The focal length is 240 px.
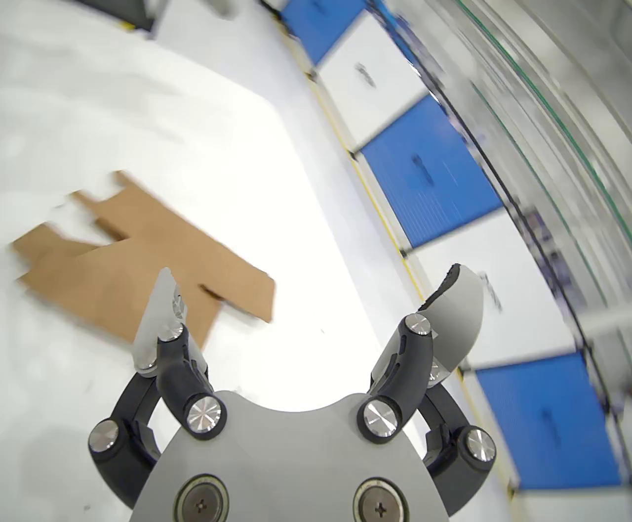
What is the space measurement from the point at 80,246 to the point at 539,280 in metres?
3.210

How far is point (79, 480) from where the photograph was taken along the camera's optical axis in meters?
0.155

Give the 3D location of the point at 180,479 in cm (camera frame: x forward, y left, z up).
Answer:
(4.9, 2.5, -4.7)

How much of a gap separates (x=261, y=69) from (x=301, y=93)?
594 mm

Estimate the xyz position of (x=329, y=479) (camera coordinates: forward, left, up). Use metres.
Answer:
(0.049, -0.006, -0.048)

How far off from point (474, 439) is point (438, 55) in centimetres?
473.3

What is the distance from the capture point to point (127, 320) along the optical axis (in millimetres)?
210

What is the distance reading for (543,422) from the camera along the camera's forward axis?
2186 millimetres

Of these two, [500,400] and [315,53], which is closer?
[500,400]

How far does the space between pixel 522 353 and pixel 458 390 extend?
770 mm

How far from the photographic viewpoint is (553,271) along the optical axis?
2125 mm

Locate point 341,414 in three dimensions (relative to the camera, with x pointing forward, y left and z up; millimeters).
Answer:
(61, -10, -41)

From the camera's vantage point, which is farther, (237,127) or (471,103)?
(471,103)

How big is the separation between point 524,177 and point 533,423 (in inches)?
115.47

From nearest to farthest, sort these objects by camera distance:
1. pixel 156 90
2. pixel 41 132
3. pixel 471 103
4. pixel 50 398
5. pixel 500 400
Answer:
pixel 50 398 → pixel 41 132 → pixel 156 90 → pixel 500 400 → pixel 471 103

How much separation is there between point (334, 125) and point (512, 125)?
2510mm

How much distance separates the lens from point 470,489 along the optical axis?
2.26 inches

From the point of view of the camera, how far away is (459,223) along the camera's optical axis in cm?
259.0

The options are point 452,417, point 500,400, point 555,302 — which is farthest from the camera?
point 500,400

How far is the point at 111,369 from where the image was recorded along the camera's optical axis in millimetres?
197

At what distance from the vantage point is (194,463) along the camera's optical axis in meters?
0.052

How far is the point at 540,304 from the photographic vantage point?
7.094 feet

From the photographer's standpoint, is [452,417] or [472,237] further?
[472,237]
